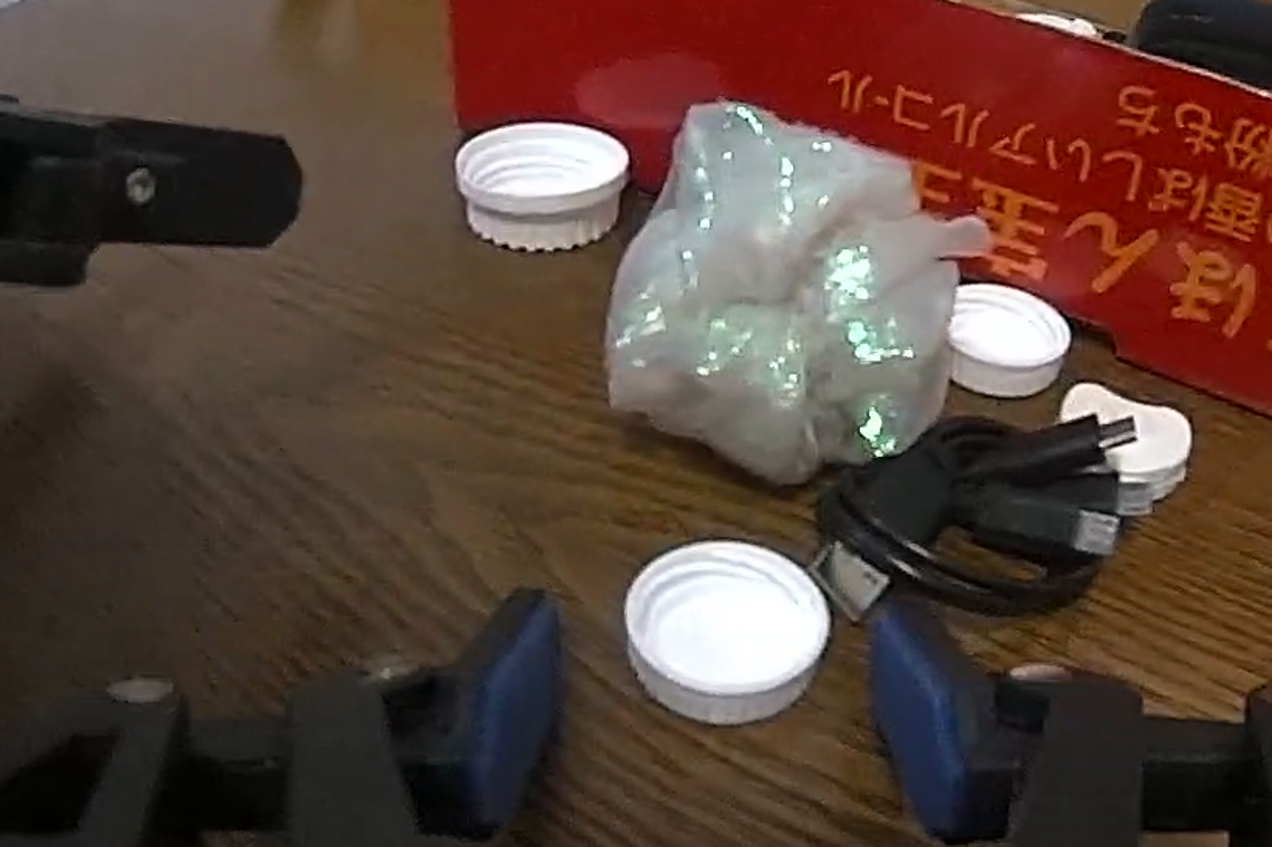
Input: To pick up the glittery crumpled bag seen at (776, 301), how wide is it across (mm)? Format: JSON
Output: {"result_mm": 58}
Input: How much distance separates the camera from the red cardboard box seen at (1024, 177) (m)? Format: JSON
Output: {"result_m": 0.232}
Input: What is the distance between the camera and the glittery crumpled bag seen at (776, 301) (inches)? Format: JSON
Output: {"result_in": 7.1}
